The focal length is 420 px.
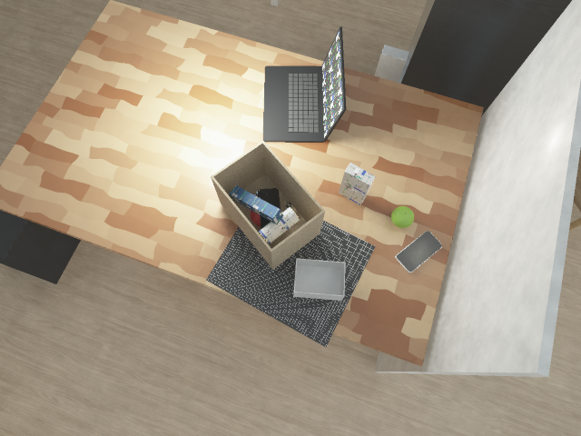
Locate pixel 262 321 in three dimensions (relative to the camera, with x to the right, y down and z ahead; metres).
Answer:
(-0.141, 0.522, 2.121)

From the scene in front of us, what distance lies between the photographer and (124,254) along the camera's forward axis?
139.7 cm

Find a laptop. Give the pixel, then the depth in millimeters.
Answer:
(305, 99), 1603 millimeters

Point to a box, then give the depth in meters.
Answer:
[356, 183], 1.351 meters

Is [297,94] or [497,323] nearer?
[497,323]

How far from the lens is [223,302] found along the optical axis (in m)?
2.15

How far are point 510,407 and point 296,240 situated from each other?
4.933 ft

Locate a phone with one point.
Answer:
(418, 252)

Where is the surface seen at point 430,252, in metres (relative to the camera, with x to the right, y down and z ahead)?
(0.466, 0.116, 1.409)

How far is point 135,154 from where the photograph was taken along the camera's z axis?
5.006ft

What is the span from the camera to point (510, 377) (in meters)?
2.05

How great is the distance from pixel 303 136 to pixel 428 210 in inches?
20.37

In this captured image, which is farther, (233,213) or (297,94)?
(297,94)

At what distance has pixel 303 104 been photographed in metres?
1.60

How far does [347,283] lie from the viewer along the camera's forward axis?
1376mm

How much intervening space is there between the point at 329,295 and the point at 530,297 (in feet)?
1.88

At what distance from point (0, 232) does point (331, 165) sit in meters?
1.45

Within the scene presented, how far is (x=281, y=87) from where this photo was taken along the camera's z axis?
162.1 cm

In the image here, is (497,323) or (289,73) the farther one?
(289,73)

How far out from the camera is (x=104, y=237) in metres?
1.42
